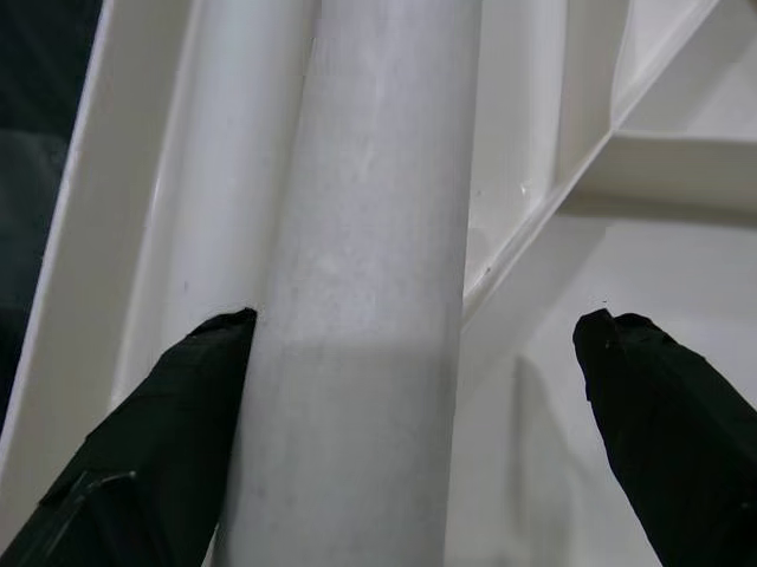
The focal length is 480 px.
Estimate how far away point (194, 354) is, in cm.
8.2
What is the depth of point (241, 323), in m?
0.093
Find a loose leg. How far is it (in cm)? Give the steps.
Position in the image: (366, 307)
Edge pixels: (273, 277), (460, 291)
Span in pixels = sqrt((460 - 273)**2 + (291 - 277)**2) = 188 px
Physical span ~ 3.2 cm
Depth = focal length * physical span / span in pixels = 480 * 3.2 / 188 = 8.2 cm
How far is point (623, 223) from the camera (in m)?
0.163
